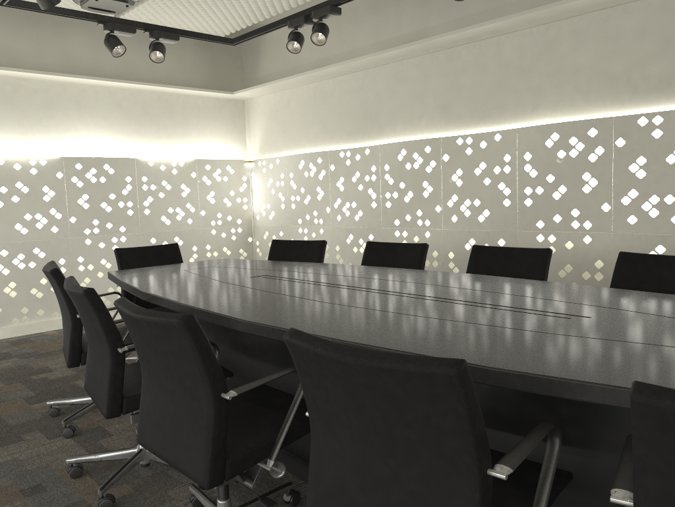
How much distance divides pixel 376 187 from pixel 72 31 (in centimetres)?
281

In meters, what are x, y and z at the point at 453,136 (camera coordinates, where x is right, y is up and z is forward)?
(0.81, 0.81, 4.08)

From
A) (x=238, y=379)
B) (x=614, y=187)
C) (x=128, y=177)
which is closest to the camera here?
(x=238, y=379)

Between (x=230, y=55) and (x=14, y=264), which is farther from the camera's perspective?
(x=230, y=55)

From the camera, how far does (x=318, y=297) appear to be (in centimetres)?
214

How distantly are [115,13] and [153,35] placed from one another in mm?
495

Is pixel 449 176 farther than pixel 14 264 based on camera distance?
No

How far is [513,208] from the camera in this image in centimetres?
377

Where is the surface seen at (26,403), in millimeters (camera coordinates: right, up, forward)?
(-1630, -783, 3065)

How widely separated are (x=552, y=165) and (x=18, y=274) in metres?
3.94

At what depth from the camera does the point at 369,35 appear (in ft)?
15.2

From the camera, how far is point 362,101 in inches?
187

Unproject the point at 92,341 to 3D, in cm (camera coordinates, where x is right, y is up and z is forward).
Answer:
(-86, -31, 204)

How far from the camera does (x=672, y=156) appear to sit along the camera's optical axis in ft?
10.3

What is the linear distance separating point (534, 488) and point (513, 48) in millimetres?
3159

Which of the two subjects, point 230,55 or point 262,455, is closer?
point 262,455

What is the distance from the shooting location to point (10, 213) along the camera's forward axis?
444cm

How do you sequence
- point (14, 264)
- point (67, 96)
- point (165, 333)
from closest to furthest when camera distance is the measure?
point (165, 333)
point (14, 264)
point (67, 96)

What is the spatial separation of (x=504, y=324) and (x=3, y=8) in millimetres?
4636

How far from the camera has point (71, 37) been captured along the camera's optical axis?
4.81 metres

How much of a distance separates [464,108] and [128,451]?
3.04 meters

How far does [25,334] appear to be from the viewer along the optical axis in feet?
15.4

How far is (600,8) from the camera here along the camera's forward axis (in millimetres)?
3305
